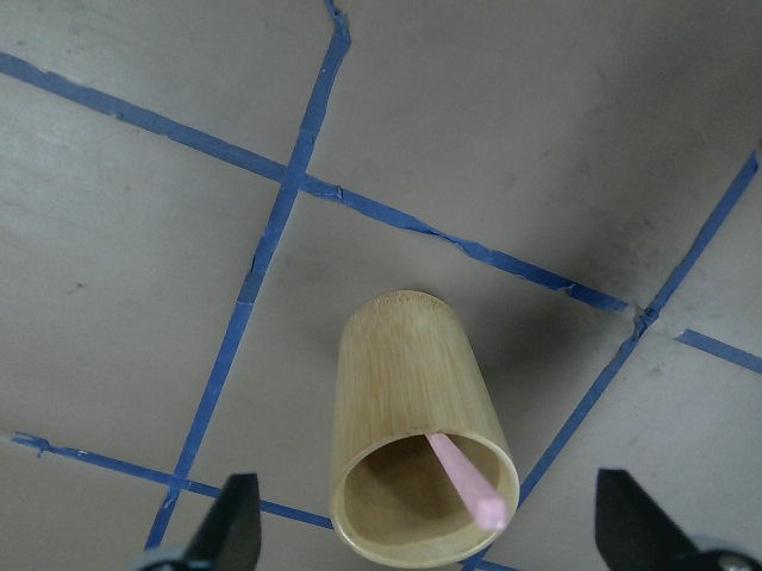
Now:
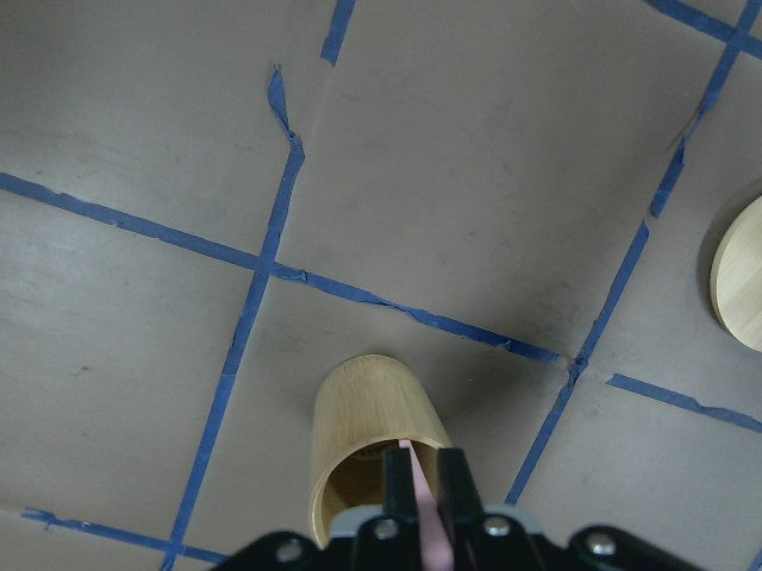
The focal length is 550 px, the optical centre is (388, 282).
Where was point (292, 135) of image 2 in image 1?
[337, 11]
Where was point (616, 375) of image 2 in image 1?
[687, 331]
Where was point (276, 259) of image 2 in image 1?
[308, 171]
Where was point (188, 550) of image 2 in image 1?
[194, 485]
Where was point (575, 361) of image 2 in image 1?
[645, 312]
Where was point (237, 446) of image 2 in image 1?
[252, 382]
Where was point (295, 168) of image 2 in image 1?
[338, 56]
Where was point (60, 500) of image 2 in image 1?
[55, 427]
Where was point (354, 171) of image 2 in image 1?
[410, 65]
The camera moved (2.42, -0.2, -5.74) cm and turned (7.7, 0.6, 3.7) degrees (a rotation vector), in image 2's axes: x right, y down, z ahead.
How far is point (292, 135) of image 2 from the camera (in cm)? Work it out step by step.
In image 1: (337, 11)
Lens distortion: small
Corrected for the turn = (337, 11) rotated by (-7.7, -0.6, -3.7) degrees = (320, 101)
Parallax in y = 101 - 135 = -34 px
Pixels from centre = 101 - 282 = -181 px
Depth = (focal length × move down - pixels from centre × move ahead) / parallax = (550 × (-0.2) - (-181) × (-5.74)) / (-34) = (-110 - 1038.94) / (-34) = -1148.94 / (-34) = 33.8 cm
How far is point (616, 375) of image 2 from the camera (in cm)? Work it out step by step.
In image 1: (687, 331)
Lens distortion: small
Corrected for the turn = (687, 331) rotated by (-7.7, -0.6, -3.7) degrees = (690, 387)
Parallax in x = 690 - 616 = 74 px
Pixels from centre = 690 - 388 = 302 px
Depth = (focal length × move right - pixels from centre × move ahead) / parallax = (550 × 2.42 - 302 × (-5.74)) / 74 = (1331 - (-1733.48)) / 74 = 3064.48 / 74 = 41.4 cm
